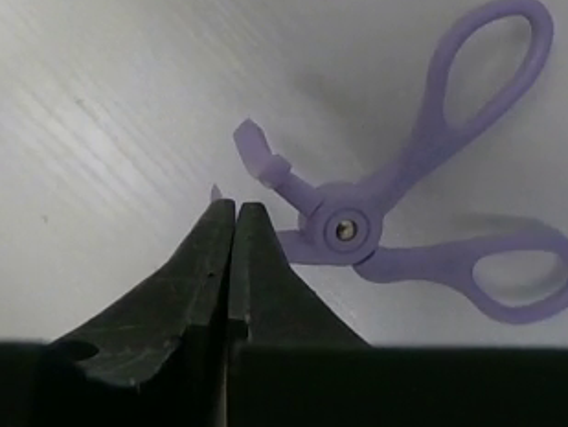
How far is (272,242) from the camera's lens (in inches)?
4.67

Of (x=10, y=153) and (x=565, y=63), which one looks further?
(x=10, y=153)

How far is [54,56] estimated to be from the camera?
200 millimetres

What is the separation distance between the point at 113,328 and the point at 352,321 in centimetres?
14.2

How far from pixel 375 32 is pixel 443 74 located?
0.02 m

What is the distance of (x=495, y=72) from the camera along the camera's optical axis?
0.627 feet

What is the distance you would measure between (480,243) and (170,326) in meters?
0.14

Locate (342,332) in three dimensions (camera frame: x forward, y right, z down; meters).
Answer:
(0.084, 0.007, 0.013)

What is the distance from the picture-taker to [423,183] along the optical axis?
203 mm

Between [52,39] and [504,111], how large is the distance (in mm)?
127

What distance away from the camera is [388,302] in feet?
0.71

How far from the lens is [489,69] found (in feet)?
0.63

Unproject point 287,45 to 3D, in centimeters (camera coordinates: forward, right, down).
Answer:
(19.4, 0.1, -4.6)

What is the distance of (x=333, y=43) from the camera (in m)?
0.19

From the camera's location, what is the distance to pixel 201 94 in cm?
20.0

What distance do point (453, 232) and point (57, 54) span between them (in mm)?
123

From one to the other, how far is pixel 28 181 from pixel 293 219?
0.08 m

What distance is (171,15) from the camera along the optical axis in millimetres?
193

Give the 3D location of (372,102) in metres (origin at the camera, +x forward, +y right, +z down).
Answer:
(0.197, 0.024, -0.031)

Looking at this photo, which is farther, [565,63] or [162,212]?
[162,212]
